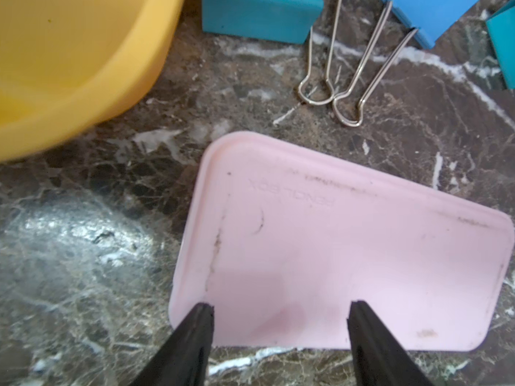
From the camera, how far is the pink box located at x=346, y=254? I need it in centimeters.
About 11.9 centimeters.

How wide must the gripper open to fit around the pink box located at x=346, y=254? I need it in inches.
About 3.4 inches.

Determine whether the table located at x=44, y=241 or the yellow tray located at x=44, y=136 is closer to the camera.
The yellow tray.

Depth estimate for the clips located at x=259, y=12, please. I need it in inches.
About 4.1 inches.

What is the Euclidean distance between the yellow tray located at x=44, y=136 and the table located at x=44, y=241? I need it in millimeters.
About 87 millimeters.

